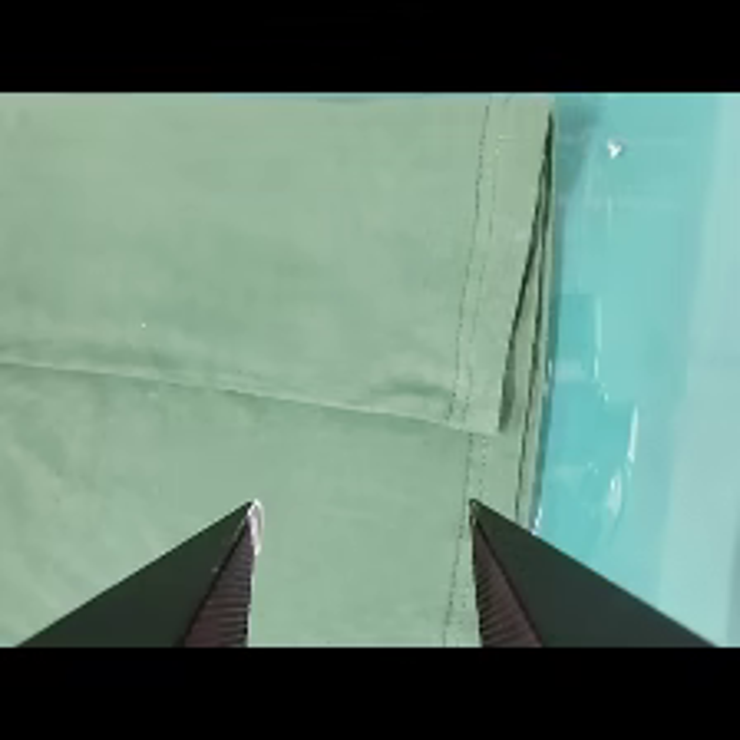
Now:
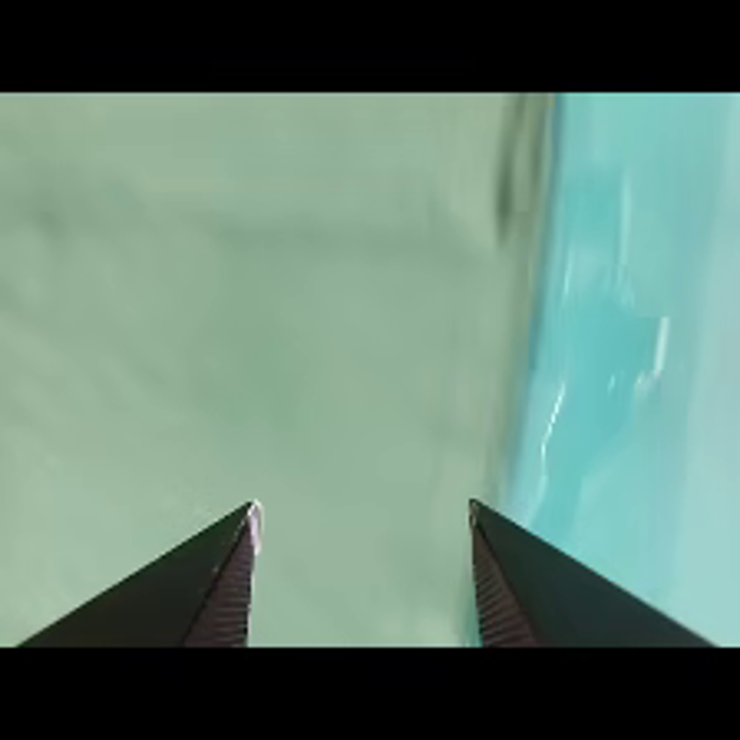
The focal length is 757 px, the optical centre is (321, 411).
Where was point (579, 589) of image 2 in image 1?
on the gripper
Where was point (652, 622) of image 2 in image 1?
on the gripper
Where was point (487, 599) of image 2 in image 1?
on the gripper
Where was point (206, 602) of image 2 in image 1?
on the gripper
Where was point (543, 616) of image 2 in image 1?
on the gripper
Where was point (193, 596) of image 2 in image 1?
on the gripper
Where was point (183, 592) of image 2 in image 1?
on the gripper
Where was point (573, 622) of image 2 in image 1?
on the gripper
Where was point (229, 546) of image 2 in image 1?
on the gripper
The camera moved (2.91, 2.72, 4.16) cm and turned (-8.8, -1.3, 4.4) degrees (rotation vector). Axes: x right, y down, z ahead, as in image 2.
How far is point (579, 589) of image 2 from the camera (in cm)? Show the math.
In image 1: it moves with the camera, so can't triangulate
Depth ≈ 11.9 cm
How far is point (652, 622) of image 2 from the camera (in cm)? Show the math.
In image 1: it moves with the camera, so can't triangulate
Depth ≈ 10.8 cm
